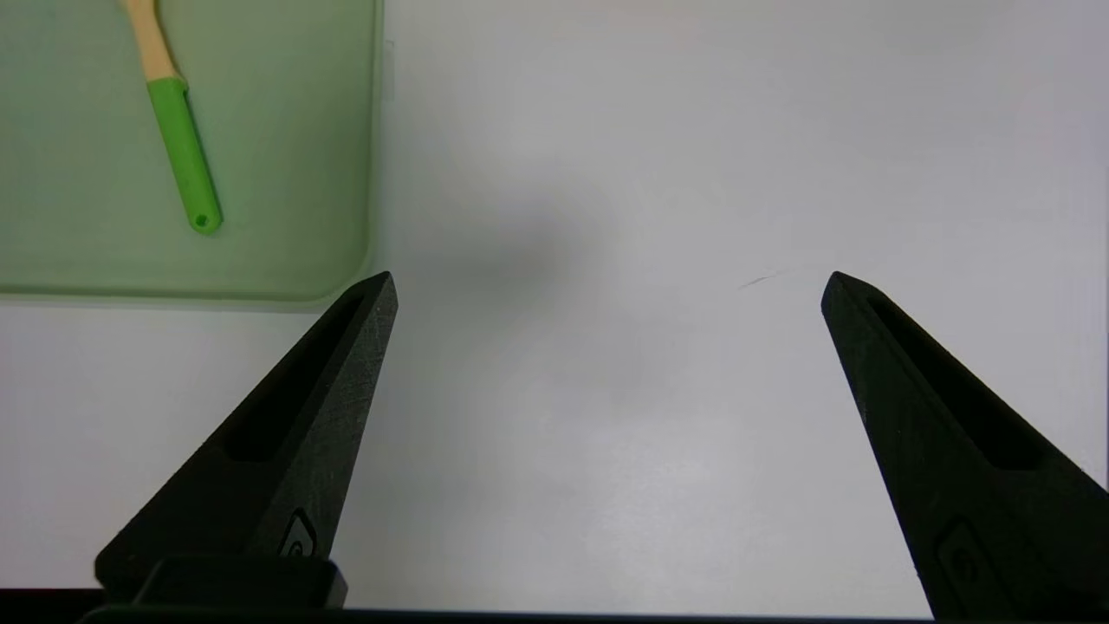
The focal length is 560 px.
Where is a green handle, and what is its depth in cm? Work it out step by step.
Location: (167, 87)
Edges: (164, 78), (208, 233)
Size in the image = √((208 - 164)² + (233 - 78)²) = 161 px
Real size ≈ 7.7 cm
Depth = focal length · real size / size in the image = 560 · 7.7 / 161 = 26.8 cm
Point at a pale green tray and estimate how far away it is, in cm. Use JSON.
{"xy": [275, 57], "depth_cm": 28.7}
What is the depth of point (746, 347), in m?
0.298
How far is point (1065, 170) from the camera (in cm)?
30.9
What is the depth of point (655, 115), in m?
0.298
